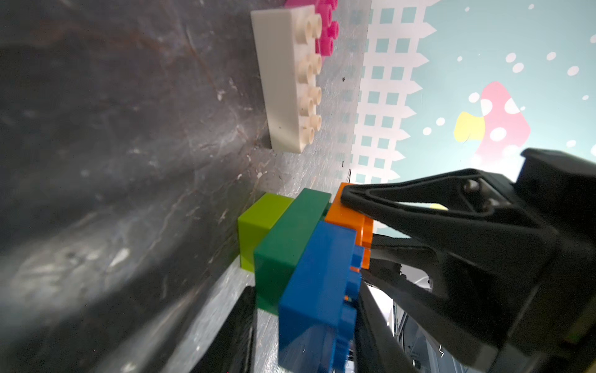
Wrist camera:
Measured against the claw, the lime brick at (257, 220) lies left.
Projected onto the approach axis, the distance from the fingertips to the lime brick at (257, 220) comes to two centimetres.
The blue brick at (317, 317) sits three centimetres from the gripper's fingertips.
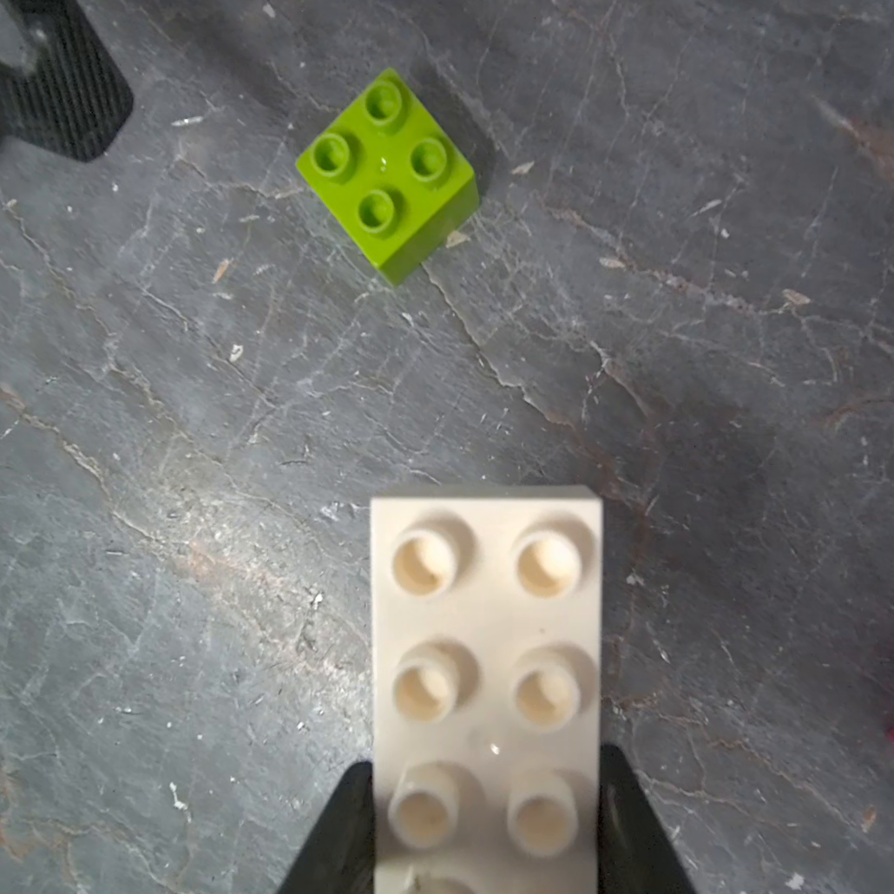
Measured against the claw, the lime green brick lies left.
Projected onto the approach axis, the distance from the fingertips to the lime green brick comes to nine centimetres.
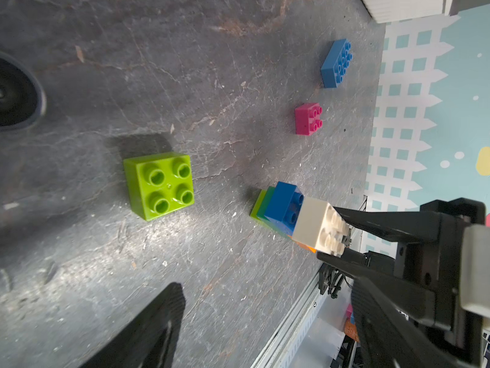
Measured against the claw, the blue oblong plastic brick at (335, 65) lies right.
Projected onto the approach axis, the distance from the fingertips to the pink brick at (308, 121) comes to twenty centimetres.
